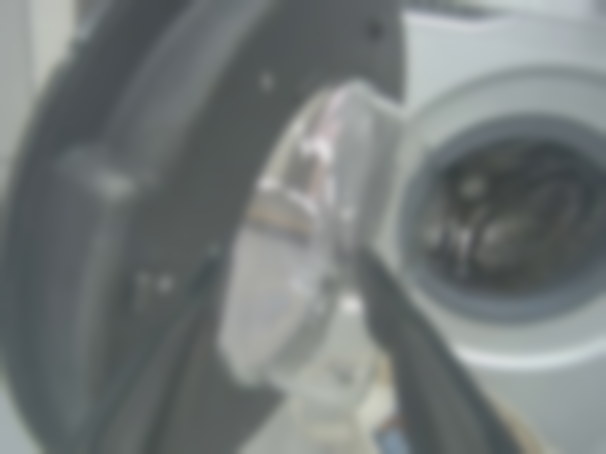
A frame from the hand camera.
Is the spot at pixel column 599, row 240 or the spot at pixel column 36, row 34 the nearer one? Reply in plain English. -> The spot at pixel column 599, row 240 is nearer.
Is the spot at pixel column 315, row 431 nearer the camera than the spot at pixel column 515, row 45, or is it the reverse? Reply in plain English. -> Going with the spot at pixel column 515, row 45.
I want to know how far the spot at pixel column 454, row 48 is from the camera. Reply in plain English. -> About 42.5 cm.
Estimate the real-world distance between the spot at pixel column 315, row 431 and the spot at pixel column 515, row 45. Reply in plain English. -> They're about 61.1 cm apart.
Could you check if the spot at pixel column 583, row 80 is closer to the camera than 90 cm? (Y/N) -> Y
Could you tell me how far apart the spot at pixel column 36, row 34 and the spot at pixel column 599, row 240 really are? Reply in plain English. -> My estimate is 212.7 cm.
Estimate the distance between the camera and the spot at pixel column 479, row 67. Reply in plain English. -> Somewhere near 41.9 cm.
